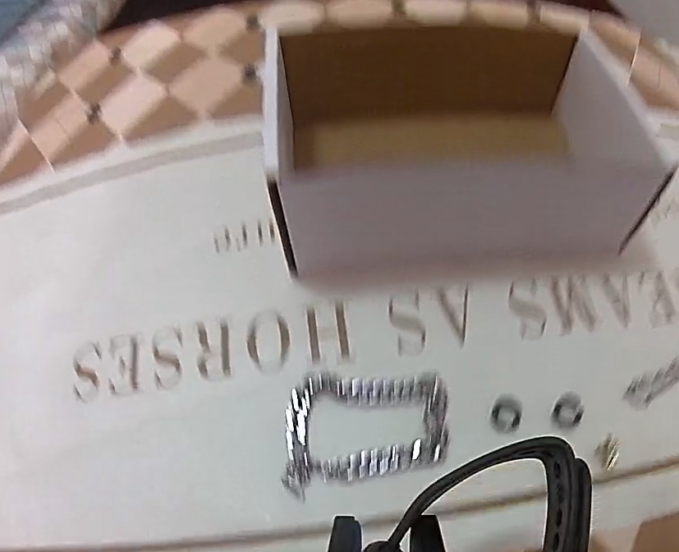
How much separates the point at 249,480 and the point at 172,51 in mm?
347

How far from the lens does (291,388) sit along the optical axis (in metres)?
0.219

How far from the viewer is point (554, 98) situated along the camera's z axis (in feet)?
0.984

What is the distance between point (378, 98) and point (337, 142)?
0.039m

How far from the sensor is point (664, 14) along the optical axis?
93.1 centimetres

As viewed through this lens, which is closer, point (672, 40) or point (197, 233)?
point (197, 233)

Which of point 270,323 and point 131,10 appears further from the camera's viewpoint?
point 131,10

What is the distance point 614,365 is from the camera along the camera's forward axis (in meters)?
0.216

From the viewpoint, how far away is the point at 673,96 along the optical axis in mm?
337

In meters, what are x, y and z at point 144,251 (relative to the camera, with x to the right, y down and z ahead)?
(-0.108, -0.018, 0.267)

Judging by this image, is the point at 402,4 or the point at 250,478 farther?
the point at 402,4

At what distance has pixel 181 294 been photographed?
24.9cm

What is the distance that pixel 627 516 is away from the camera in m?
0.177

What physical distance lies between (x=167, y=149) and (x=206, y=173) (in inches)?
1.67

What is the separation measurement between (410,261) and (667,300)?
144 millimetres

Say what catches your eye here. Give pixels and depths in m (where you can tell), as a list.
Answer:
- open cardboard box (461, 203): 0.215 m
- black watch (551, 531): 0.102 m
- silver chain bracelet (370, 437)

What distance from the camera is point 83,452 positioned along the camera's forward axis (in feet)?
0.683

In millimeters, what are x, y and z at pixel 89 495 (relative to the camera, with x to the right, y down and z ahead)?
(-119, 94, 197)
